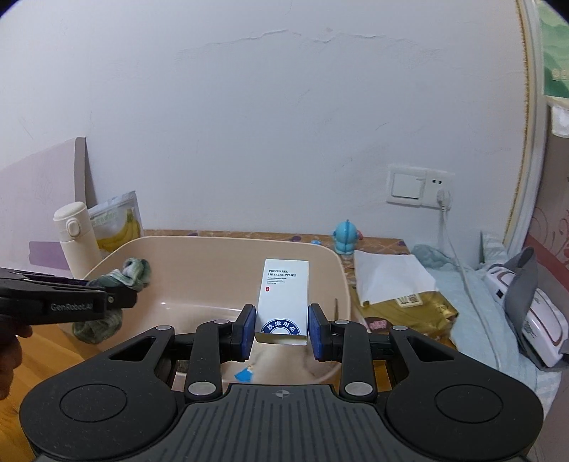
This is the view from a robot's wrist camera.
If this photo were printed on thin paper and viewed from the printed side, on which side would the light blue cloth at (469, 336) be: right or left? Answer in JSON.
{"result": "right"}
If the camera panned left, would the light blue cloth at (469, 336)'s distance from the centre of the view grow? Answer in JSON.
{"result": "yes"}
